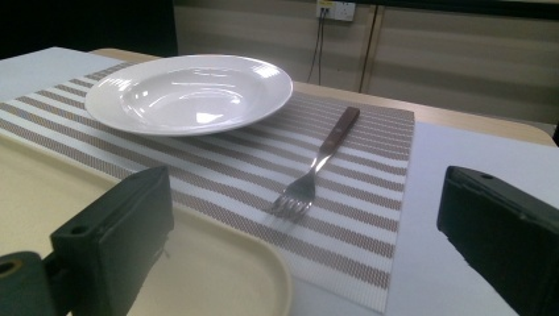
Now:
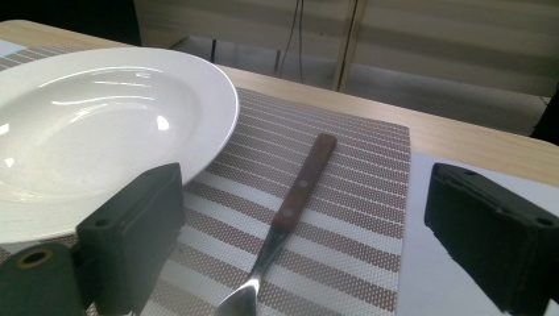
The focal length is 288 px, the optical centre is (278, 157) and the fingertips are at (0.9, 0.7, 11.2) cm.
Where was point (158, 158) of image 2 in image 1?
[236, 116]
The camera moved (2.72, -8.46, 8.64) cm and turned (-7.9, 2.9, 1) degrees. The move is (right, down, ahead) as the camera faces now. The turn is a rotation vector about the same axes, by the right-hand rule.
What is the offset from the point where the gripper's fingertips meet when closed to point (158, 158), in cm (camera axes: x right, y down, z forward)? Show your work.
Match in image 1: (236, 116)
Lens distortion: small
Corrected for the turn = (236, 116) rotated by (7.9, -2.9, -1) degrees = (218, 75)
Disparity in y = 75 − 158 = -83 px
Pixels from centre = 75 − 157 = -82 px
Depth = (focal length × move down − pixels from centre × move ahead) / disparity = (288 × (-8.46) − (-82) × 8.64) / (-83) = (-2436.48 − (-708.48)) / (-83) = -1728 / (-83) = 20.8 cm
Right of the camera = (x − centre x) × depth / focal length = (158 − 278) × 20.8 / 288 = -8.7 cm
Down from the camera = (y − centre y) × depth / focal length = (158 − 157) × 20.8 / 288 = 0.1 cm
From the fingertips = (right, down, depth) − fingertips = (-8.7, 0.1, 20.8) − (0.9, 0.7, 11.2) = (-9.6, -0.6, 9.6) cm
Between the fingers? no
